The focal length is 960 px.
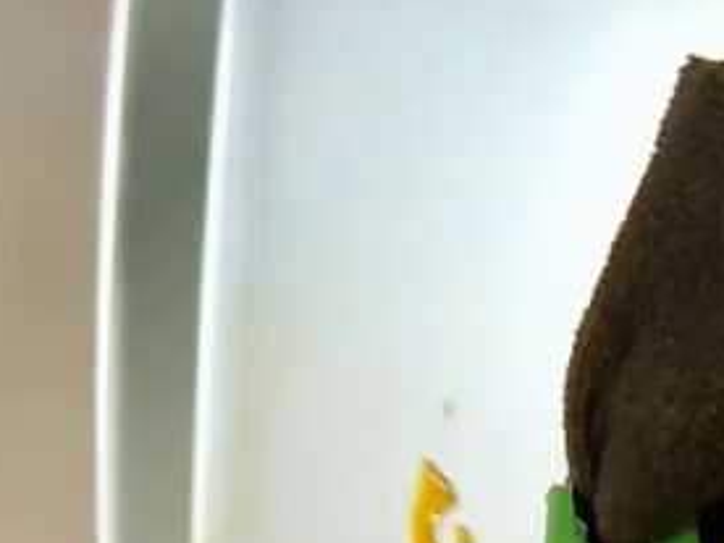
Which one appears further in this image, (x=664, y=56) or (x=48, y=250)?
(x=48, y=250)

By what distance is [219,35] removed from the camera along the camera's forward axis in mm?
247

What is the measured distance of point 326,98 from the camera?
0.763ft

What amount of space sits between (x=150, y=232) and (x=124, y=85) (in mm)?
39

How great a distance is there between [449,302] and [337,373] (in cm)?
3.8

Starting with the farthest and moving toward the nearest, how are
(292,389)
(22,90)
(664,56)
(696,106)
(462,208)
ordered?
1. (22,90)
2. (292,389)
3. (462,208)
4. (664,56)
5. (696,106)

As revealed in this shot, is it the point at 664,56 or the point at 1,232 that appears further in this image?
the point at 1,232

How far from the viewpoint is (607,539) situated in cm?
12.0

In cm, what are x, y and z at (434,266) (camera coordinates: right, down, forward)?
(1.7, -0.1, 22.1)

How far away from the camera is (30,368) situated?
0.315 m

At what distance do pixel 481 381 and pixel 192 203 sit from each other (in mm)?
92

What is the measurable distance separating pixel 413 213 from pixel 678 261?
0.324ft

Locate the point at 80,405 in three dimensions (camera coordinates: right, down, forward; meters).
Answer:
(-0.092, 0.043, 0.301)

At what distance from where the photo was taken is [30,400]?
317 millimetres

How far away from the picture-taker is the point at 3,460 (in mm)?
333

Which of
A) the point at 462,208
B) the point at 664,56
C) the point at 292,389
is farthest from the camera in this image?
the point at 292,389

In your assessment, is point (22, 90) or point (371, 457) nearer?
point (371, 457)

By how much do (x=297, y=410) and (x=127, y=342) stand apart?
5.0 centimetres

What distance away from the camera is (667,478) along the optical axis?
11.7 cm

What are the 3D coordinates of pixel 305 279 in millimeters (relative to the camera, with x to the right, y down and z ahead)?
(-14, 2, 243)

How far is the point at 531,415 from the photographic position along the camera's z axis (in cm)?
21.2

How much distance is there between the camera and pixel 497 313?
214mm

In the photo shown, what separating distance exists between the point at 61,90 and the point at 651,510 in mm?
233
